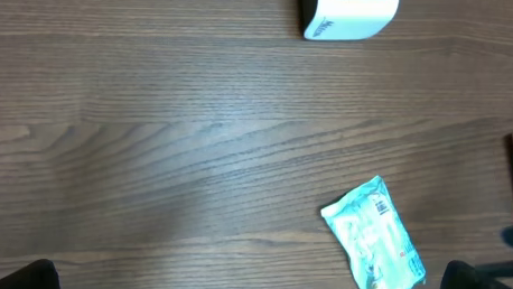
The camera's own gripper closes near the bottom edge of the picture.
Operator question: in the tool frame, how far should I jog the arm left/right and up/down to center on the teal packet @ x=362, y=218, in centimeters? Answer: Right 13.2 centimeters; down 17.5 centimeters.
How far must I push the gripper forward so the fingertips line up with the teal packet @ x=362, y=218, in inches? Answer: 10.4 inches.
